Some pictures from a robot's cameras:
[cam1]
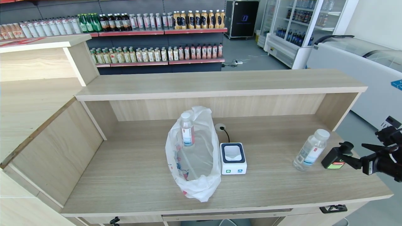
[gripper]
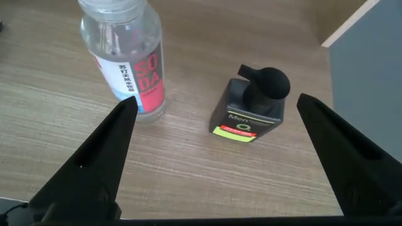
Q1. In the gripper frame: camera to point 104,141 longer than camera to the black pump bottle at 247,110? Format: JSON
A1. {"estimate": false}

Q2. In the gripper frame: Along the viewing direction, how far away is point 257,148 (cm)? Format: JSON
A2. {"estimate_cm": 29.9}

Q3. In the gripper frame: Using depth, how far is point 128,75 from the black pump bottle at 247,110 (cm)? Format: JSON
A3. {"estimate_cm": 12.2}

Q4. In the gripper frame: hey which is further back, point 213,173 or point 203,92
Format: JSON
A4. {"estimate": "point 203,92"}

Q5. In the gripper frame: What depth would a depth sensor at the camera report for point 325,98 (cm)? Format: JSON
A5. {"estimate_cm": 35.0}

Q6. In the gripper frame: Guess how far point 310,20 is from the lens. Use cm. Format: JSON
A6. {"estimate_cm": 41.0}

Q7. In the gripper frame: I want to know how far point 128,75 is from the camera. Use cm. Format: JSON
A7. {"estimate_cm": 17.1}

